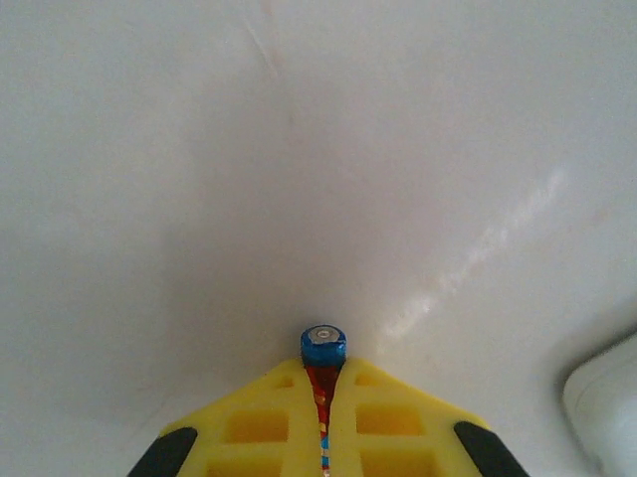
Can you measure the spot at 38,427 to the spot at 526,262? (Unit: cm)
I get 13 centimetres.
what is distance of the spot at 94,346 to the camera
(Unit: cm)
I'd say 9 centimetres.
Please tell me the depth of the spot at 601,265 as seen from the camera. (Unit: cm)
I'd estimate 10 centimetres.
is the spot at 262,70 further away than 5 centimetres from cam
Yes.
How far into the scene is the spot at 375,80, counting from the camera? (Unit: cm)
I'd say 8 centimetres.
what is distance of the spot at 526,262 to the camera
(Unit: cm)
Approximately 10 centimetres.
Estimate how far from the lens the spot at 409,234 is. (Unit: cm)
I'd estimate 9 centimetres.
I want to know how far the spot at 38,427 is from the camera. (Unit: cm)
Approximately 9 centimetres.
